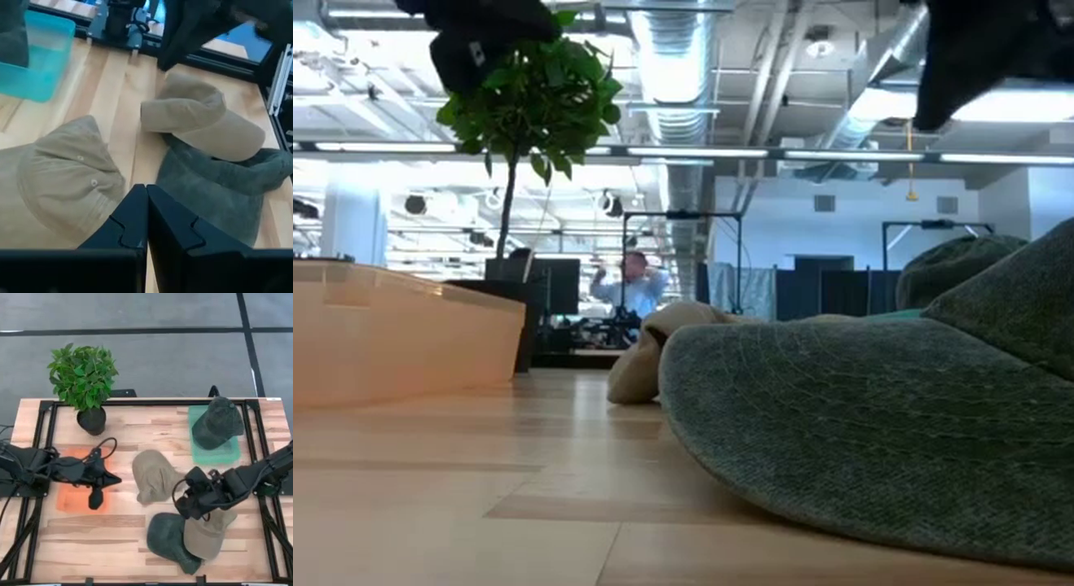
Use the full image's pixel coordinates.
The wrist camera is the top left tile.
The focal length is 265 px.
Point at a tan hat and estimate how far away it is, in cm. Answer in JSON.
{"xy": [38, 183], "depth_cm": 29.2}
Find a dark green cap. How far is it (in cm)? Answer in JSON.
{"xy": [220, 191], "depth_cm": 35.1}
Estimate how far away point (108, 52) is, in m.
0.595
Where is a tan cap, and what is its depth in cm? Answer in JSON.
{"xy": [204, 122], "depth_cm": 40.0}
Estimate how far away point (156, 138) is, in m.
0.451
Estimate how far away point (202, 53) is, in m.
0.643
